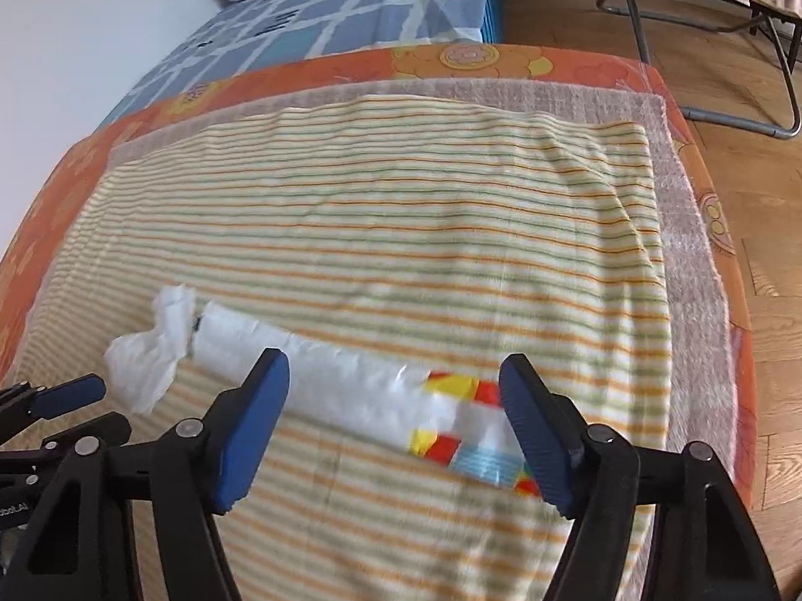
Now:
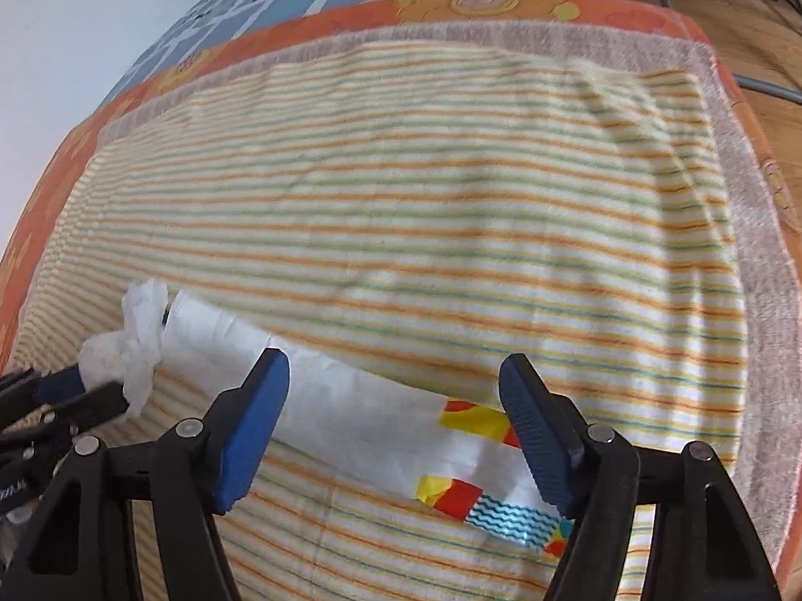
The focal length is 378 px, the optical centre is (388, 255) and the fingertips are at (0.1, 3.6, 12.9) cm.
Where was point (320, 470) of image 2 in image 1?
[330, 438]
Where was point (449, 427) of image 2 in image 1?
[432, 391]
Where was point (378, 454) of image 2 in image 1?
[379, 417]
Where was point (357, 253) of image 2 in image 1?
[360, 271]
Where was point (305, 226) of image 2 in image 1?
[316, 249]
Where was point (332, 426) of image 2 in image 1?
[341, 399]
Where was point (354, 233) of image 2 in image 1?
[357, 255]
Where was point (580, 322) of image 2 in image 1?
[531, 322]
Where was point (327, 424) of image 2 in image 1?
[338, 398]
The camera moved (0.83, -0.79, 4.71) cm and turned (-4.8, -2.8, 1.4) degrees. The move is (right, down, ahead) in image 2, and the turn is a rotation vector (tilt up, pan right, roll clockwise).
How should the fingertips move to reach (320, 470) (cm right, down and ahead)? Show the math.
Match in image 1: (330, 438)
Lens distortion: too large to triangulate
Depth: about 12.7 cm
Right of the camera: about -2.6 cm
Down from the camera: about 8.3 cm
Offset = (right, down, depth) - fingertips = (-2.6, 8.3, 12.7) - (0.1, 3.6, 12.9) = (-2.7, 4.7, -0.2) cm
Between the fingers? no
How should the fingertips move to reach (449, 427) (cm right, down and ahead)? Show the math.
Match in image 1: (432, 391)
Lens distortion: small
Without the rotation = (432, 391) rotated by (4.8, 2.8, -1.4) degrees = (452, 356)
Parallax in y = 356 - 427 = -71 px
Pixels from centre = 356 - 255 = 101 px
Depth = (focal length * move down - pixels from centre * move ahead) / parallax = (378 * (-0.79) - 101 * 4.71) / (-71) = (-298.62 - 475.71) / (-71) = -774.33 / (-71) = 10.9 cm
Right of the camera: about 1.9 cm
Down from the camera: about 5.4 cm
Offset = (right, down, depth) - fingertips = (1.9, 5.4, 10.9) - (0.1, 3.6, 12.9) = (1.8, 1.8, -2.0) cm
Between the fingers? maybe
